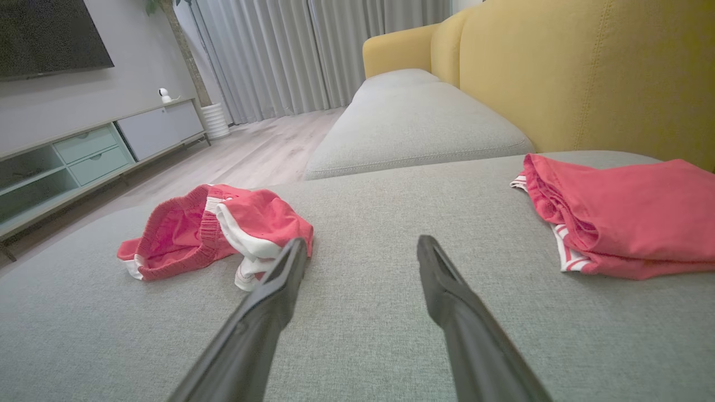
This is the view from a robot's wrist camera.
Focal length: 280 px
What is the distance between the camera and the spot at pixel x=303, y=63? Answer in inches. The spot at pixel x=303, y=63 has a depth from the camera of 135.4 inches.
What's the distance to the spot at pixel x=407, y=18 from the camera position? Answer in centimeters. The z-distance from the camera to the spot at pixel x=407, y=18 is 307.9 centimeters.
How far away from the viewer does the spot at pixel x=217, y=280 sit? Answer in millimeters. The spot at pixel x=217, y=280 has a depth from the camera of 277 millimeters.
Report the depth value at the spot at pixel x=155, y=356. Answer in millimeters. Along the camera's viewing axis, the spot at pixel x=155, y=356 is 220 millimeters out.
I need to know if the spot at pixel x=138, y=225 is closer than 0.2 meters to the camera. no
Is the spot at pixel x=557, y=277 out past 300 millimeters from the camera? no
